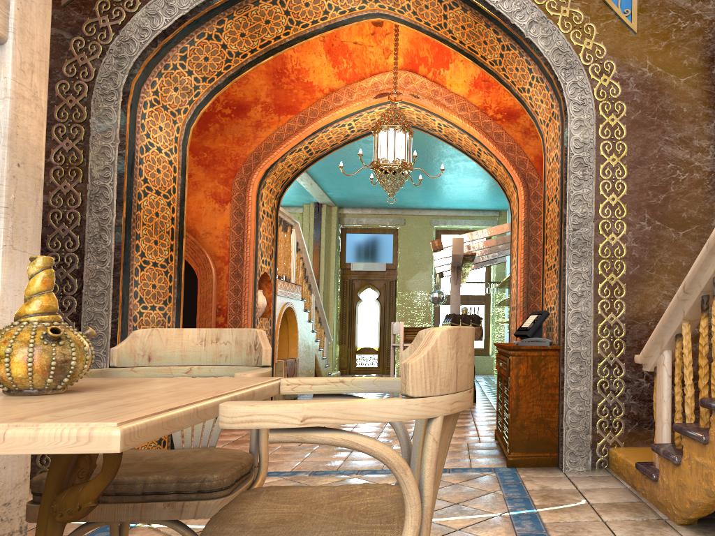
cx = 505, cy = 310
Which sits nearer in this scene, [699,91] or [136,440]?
[136,440]

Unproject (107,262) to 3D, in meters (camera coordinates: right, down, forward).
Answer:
(-3.08, -0.37, 4.66)

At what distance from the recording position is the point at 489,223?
1603 centimetres

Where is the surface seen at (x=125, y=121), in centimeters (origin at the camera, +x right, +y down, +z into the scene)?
(-305, -153, 479)

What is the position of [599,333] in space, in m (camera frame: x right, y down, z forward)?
(0.84, 0.20, 5.07)

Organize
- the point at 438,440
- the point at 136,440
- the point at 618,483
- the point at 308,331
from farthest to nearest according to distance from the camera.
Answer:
the point at 308,331 → the point at 618,483 → the point at 438,440 → the point at 136,440

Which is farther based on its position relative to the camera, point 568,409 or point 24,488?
point 568,409

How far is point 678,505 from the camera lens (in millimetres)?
3534

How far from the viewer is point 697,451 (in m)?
3.28

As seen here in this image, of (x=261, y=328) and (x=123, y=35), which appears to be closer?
(x=123, y=35)

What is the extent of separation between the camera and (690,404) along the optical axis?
359 cm

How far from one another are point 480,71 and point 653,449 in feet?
20.0

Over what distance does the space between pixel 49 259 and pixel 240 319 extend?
6.85 meters

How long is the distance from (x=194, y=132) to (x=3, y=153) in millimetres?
5802

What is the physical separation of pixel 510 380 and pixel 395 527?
3604 millimetres

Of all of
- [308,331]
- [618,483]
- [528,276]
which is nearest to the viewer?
[618,483]

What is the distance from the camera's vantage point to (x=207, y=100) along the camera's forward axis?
19.3ft

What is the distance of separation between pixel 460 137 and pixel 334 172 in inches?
179

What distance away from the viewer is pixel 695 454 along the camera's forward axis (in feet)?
10.8

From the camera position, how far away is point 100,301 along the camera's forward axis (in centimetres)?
464

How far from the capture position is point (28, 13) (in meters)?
2.82

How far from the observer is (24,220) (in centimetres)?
282

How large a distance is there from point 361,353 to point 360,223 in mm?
3450
